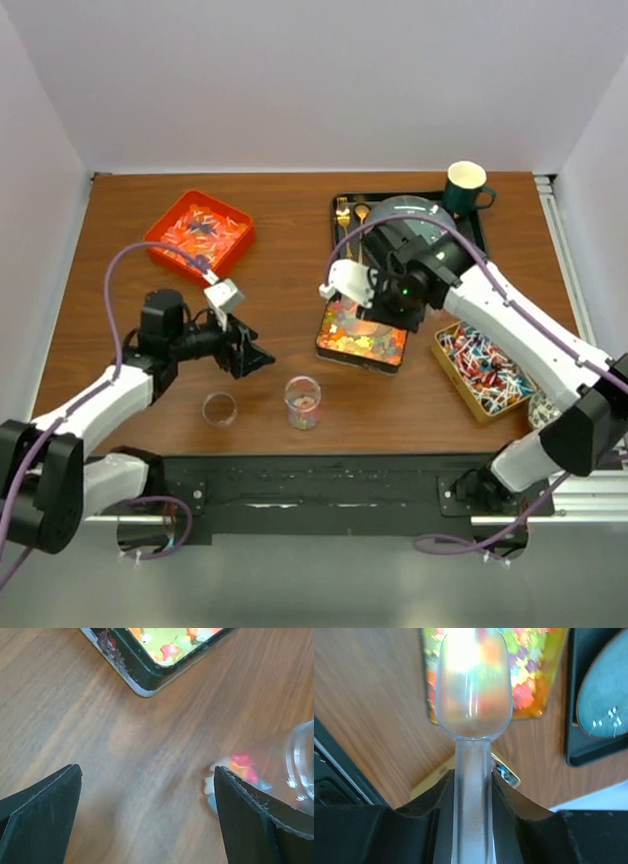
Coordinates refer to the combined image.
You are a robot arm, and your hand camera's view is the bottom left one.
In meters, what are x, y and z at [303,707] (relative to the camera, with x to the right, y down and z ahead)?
(0.178, -0.047, 0.336)

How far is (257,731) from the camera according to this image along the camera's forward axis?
30.2cm

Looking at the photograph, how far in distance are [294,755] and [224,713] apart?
0.441 feet

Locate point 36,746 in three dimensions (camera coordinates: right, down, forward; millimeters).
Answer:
(-95, 0, 225)

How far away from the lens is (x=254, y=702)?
1.025 feet

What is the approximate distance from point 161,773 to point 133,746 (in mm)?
34

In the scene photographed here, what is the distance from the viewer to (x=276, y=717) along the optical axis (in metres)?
0.32

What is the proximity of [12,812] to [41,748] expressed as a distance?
0.15m

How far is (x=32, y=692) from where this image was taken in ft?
0.77

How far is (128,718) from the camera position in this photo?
0.26 metres

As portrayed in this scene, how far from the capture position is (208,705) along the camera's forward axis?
290mm

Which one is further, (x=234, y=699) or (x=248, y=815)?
(x=234, y=699)

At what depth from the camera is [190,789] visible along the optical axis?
0.26m

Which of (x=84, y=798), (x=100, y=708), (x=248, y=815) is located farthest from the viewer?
(x=100, y=708)

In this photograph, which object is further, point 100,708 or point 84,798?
point 100,708

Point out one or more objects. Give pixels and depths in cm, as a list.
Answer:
- black tin (117, 647): 23.9 cm

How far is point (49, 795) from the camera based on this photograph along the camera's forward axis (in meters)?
0.11

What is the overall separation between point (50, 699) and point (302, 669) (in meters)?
0.31
